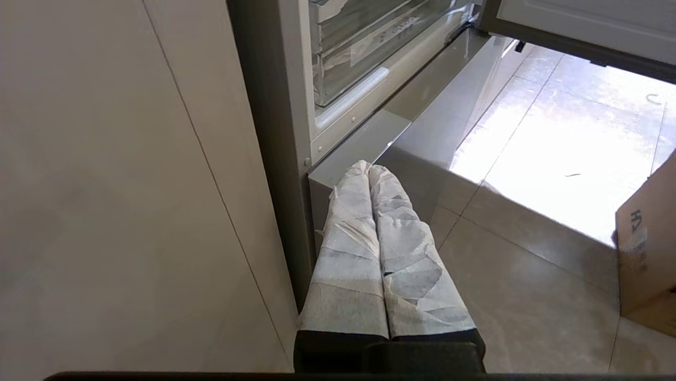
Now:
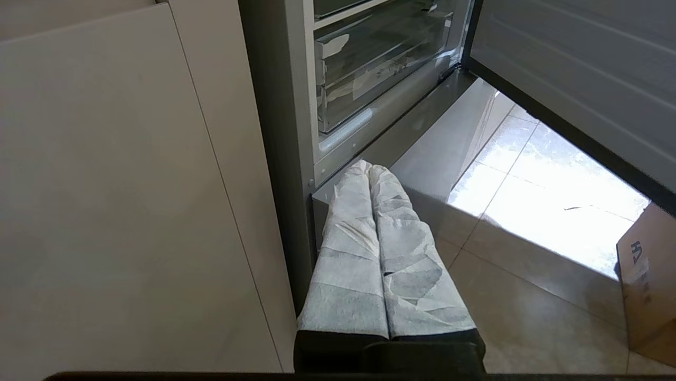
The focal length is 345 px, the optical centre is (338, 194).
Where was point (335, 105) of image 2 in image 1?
[333, 73]
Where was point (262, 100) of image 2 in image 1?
[251, 71]
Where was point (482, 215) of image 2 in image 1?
[483, 181]
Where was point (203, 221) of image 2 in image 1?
[189, 208]
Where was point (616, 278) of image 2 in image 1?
[612, 246]
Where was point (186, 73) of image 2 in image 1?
[156, 45]
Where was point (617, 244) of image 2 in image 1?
[616, 212]
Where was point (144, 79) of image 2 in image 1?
[104, 54]
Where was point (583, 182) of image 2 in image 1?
[587, 147]
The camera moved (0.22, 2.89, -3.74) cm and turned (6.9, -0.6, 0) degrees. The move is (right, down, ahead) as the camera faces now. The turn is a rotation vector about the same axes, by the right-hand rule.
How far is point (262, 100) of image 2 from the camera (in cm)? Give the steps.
Same point in image 1: (251, 71)
Lens distortion: small
Corrected for the turn = (251, 71) rotated by (-6.9, 0.6, 0) degrees = (258, 116)
Shift in y = 116 - 100 = 16 px
Pixels from centre = 116 - 194 = -78 px
Depth = (focal length × move down - pixels from centre × move ahead) / shift = (345 × 2.89 - (-78) × (-3.74)) / 16 = (997.05 - 291.72) / 16 = 705.33 / 16 = 44.1 cm
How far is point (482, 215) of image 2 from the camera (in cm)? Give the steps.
Same point in image 1: (483, 181)
Lens distortion: small
Corrected for the turn = (483, 181) rotated by (-6.9, 0.6, 0) degrees = (488, 223)
Shift in y = 223 - 215 = 8 px, too small to triangulate
Depth by eye ≈ 142.6 cm
